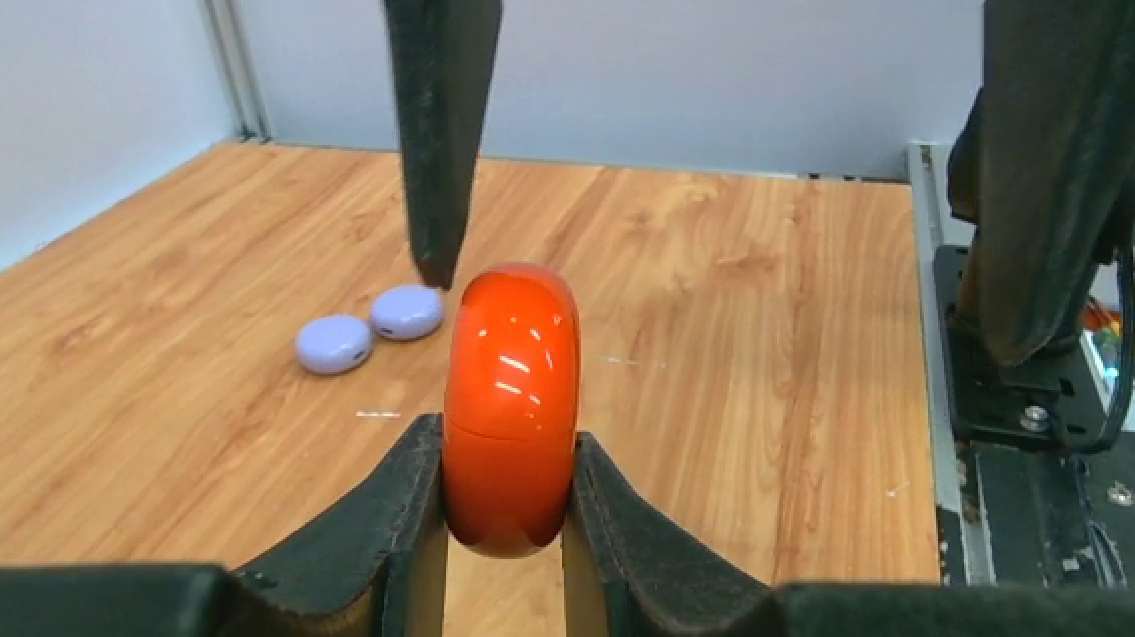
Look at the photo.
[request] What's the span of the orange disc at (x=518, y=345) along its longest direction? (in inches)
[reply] About 1.8 inches
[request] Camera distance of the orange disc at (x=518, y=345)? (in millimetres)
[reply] About 117 millimetres
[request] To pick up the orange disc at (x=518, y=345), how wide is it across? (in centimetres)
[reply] About 1.9 centimetres
